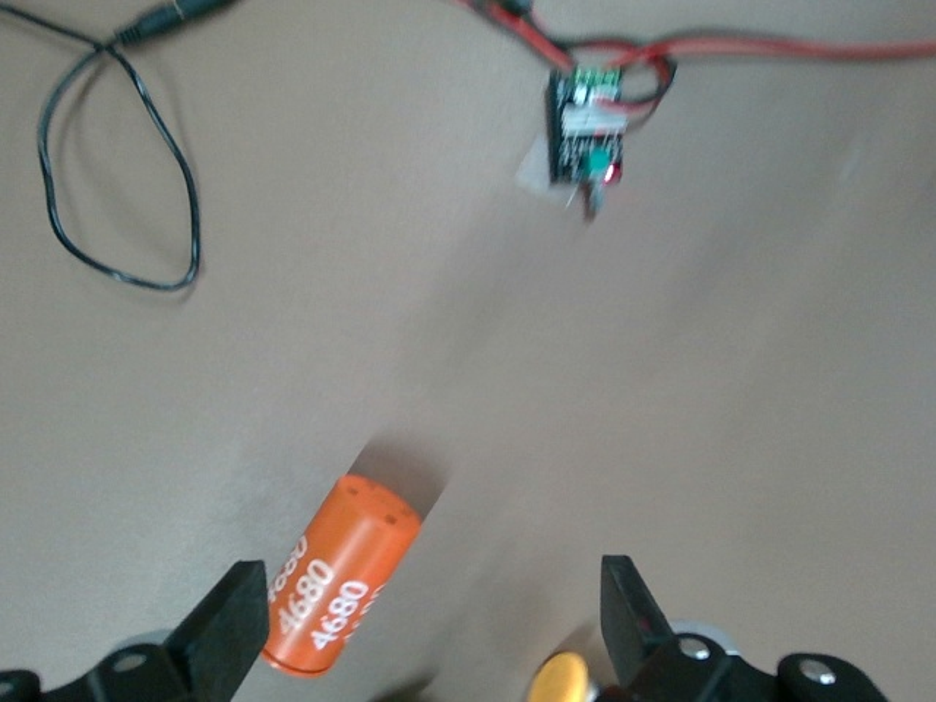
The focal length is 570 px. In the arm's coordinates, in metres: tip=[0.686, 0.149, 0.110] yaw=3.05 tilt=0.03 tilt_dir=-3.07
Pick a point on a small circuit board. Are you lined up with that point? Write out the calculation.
Small circuit board: at (587, 120)
Where the gripper would land: (444, 461)
Error right in the picture ≈ 0.069 m
Error up in the picture ≈ 0.163 m
Picture right, in the arm's axes = (cos(yaw), sin(yaw)) = (cos(3.05), sin(3.05)) = (-0.996, 0.091)
Picture up, in the arm's axes = (-sin(yaw), cos(yaw)) = (-0.091, -0.996)
Move = error right · picture right + error up · picture up = 0.069 · (-0.996, 0.091) + 0.163 · (-0.091, -0.996) = (-0.084, -0.156) m
Goal = tip + move = (0.686, 0.149) + (-0.084, -0.156) = (0.602, -0.007) m
Length of the move = √((-0.084)² + (-0.156)²) = 0.177 m
Lined up (within 0.02 m)? 0.177 ≥ 0.02, so no
